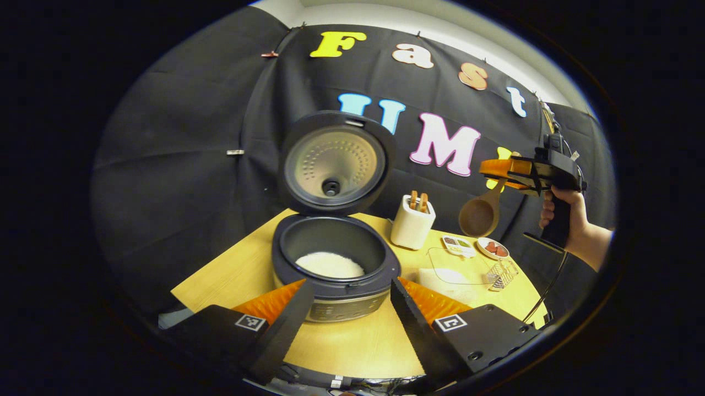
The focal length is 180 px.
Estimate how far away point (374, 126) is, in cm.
27.7
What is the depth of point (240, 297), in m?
0.257
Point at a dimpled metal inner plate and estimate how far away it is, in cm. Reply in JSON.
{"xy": [336, 154], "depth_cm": 32.5}
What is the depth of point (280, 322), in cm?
7.0
